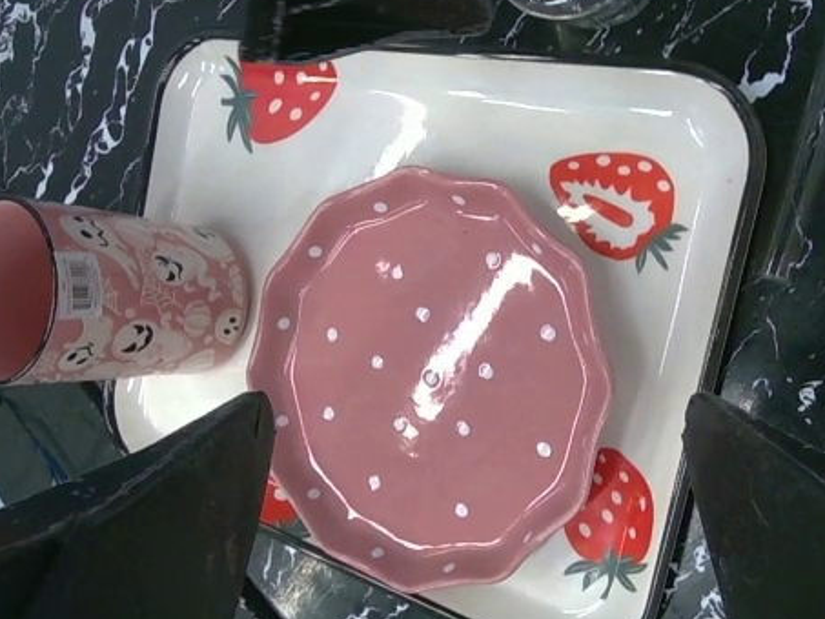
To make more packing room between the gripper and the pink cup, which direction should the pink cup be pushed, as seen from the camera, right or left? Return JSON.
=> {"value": "left"}
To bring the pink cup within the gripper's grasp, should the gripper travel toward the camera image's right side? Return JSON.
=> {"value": "no"}
